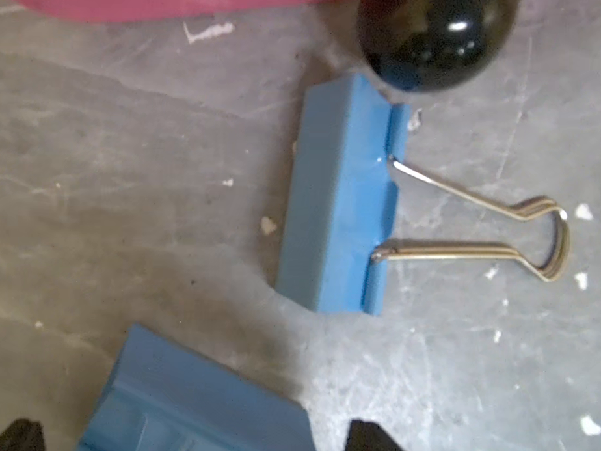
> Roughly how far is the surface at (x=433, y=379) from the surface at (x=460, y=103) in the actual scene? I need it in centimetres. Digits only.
7.1
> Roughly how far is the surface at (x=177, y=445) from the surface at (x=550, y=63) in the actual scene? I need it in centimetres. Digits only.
13.9
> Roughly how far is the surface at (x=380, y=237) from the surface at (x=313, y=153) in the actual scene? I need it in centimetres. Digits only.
2.6
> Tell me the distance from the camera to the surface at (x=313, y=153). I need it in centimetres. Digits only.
11.2
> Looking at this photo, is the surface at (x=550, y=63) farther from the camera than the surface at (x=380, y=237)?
Yes
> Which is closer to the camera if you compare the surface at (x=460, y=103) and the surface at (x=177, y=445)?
surface at (x=177, y=445)
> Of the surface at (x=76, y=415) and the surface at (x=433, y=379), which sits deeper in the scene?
surface at (x=433, y=379)
